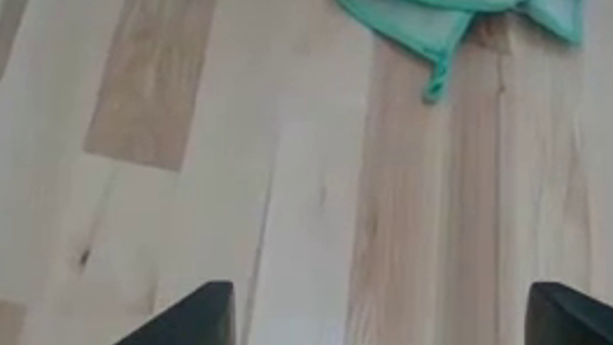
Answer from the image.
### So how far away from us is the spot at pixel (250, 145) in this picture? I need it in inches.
~14.7 in

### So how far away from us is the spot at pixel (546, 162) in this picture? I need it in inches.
~16.3 in

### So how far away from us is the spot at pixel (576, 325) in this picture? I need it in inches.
~3.5 in

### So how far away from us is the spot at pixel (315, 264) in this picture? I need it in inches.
~14.1 in

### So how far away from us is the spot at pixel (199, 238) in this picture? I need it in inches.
~13.7 in

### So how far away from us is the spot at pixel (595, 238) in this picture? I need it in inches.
~15.9 in

